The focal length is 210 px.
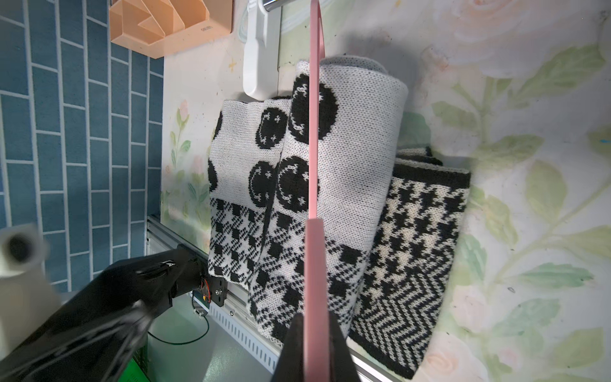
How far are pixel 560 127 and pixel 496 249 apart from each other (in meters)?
0.11

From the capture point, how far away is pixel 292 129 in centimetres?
21.6

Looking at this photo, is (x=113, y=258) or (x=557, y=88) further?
(x=113, y=258)

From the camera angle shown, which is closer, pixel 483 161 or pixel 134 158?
pixel 483 161

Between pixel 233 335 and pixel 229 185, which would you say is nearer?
pixel 229 185

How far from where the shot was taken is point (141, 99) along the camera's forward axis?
0.59 metres

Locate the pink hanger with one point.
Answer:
(314,258)

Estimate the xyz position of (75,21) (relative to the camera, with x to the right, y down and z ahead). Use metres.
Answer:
(-0.509, -0.360, 0.469)

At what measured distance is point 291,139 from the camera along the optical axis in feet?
0.72

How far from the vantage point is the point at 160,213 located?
0.67 m

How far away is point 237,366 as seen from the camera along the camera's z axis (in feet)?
1.46

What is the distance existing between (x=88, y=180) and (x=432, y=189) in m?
0.75

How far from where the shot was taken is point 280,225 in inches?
9.26

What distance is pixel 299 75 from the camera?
20.6cm

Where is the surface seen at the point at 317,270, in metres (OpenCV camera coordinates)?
(0.003, 0.026, 0.082)

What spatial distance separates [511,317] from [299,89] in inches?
11.24

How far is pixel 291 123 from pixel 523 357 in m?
0.30

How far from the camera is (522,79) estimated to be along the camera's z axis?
0.622 feet
